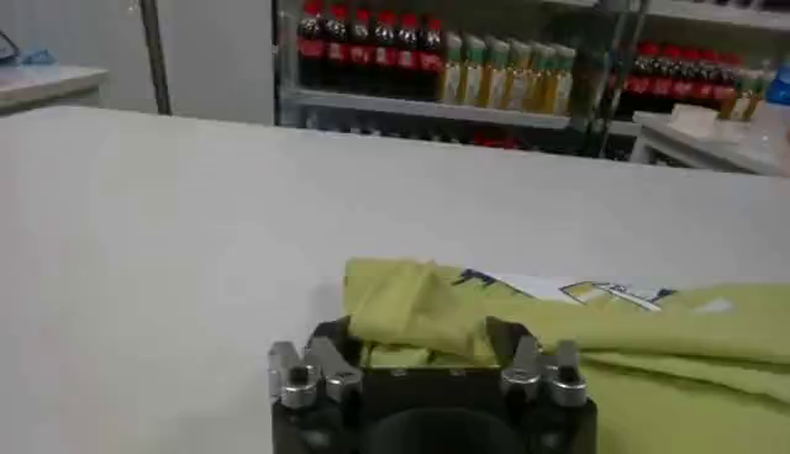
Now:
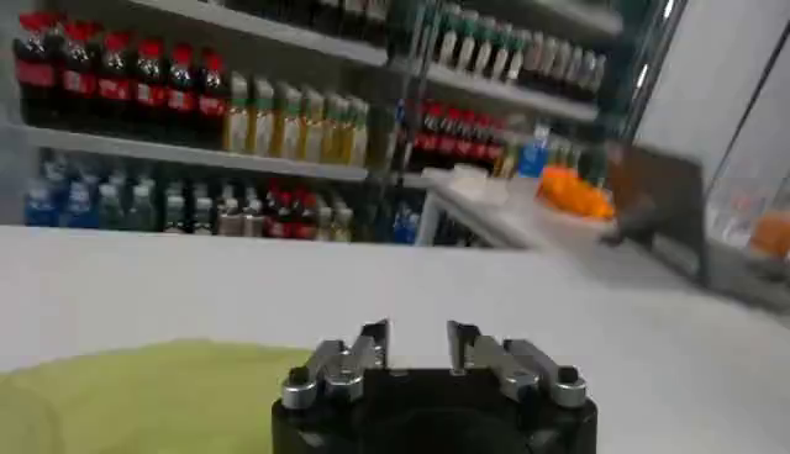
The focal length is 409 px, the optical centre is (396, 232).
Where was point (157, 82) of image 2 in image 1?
[390, 45]
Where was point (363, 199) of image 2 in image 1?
[564, 146]
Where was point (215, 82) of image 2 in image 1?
[435, 40]
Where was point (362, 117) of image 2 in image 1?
[568, 64]
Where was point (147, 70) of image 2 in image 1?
[384, 36]
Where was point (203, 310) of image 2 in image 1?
[491, 187]
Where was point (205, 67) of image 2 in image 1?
[426, 28]
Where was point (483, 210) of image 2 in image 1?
[713, 147]
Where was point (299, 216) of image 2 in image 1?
hidden
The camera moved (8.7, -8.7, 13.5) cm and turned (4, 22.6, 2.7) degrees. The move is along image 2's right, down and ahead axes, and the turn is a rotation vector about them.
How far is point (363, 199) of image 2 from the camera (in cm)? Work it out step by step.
Match in image 1: (564, 146)
Lens distortion: small
Corrected for the turn = (564, 146) rotated by (-4, -22.6, -2.7) degrees = (390, 177)
Parallax in x = 390 - 363 = 27 px
Pixels from centre = 390 - 396 = -6 px
Depth = (focal length * move right - pixels from centre * move ahead) / parallax = (409 * 8.7 - (-6) * 13.5) / 27 = (3558.3 - (-81)) / 27 = 3639.3 / 27 = 134.8 cm
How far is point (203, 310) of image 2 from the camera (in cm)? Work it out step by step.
Match in image 1: (491, 187)
Lens distortion: small
Corrected for the turn = (491, 187) rotated by (-4, -22.6, -2.7) degrees = (326, 216)
Parallax in x = 326 - 203 = 123 px
Pixels from centre = 326 - 396 = -70 px
Depth = (focal length * move right - pixels from centre * move ahead) / parallax = (409 * 8.7 - (-70) * 13.5) / 123 = (3558.3 - (-945)) / 123 = 4503.3 / 123 = 36.6 cm
